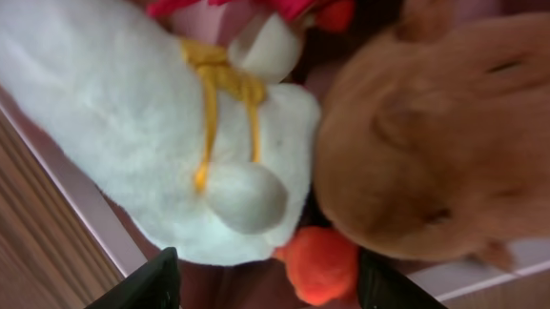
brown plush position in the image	column 449, row 141
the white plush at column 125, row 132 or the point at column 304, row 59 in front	The white plush at column 125, row 132
